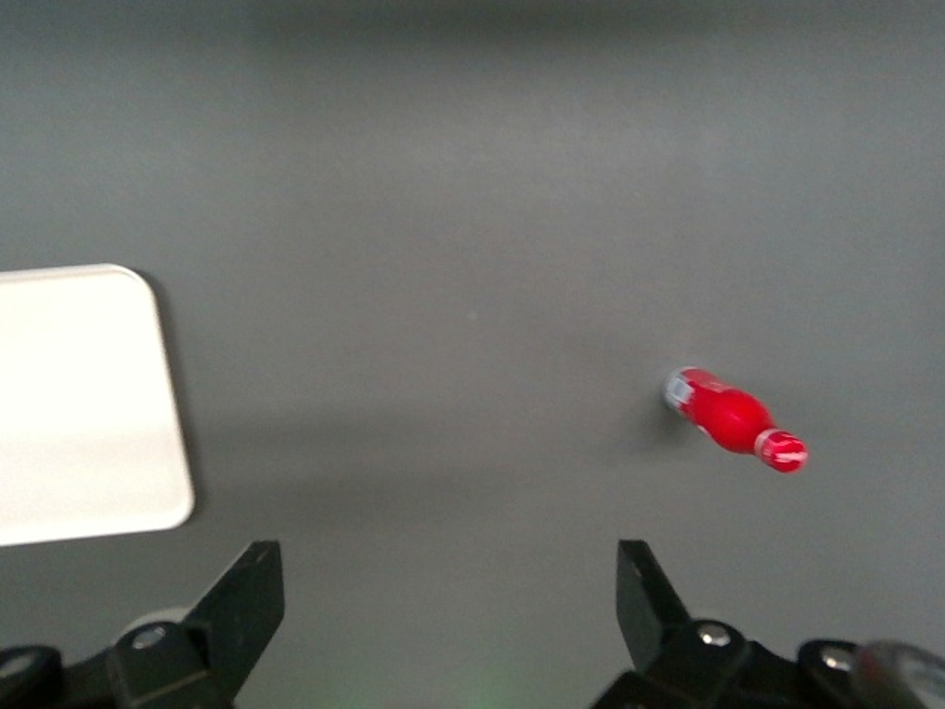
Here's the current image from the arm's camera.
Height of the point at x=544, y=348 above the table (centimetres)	0.0
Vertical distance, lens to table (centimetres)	55.8
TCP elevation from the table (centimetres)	41.5
